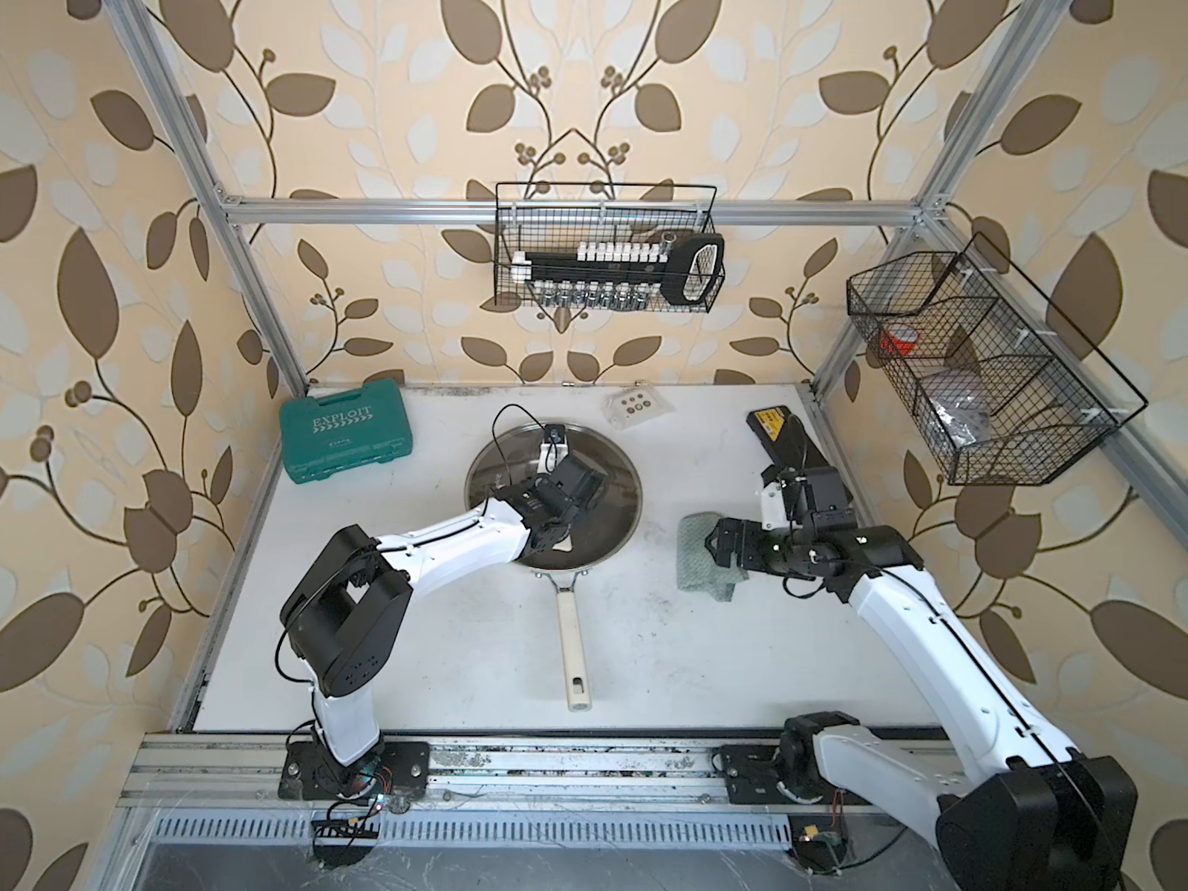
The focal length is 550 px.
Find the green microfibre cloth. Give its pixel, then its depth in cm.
(698, 569), 92.8 cm
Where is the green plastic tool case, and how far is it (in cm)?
(330, 431), 108.5 cm
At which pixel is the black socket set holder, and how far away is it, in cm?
(687, 268), 85.0 cm
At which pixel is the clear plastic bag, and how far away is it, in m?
(964, 416), 0.739 m
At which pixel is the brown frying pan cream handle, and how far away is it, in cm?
(580, 699), 70.2 cm
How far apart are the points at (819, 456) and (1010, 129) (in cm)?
57.8
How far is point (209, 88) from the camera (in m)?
0.810
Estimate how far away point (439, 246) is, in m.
1.002
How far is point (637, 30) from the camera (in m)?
0.753
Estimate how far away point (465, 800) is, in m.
0.733
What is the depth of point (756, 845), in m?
0.703
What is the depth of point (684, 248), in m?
0.820
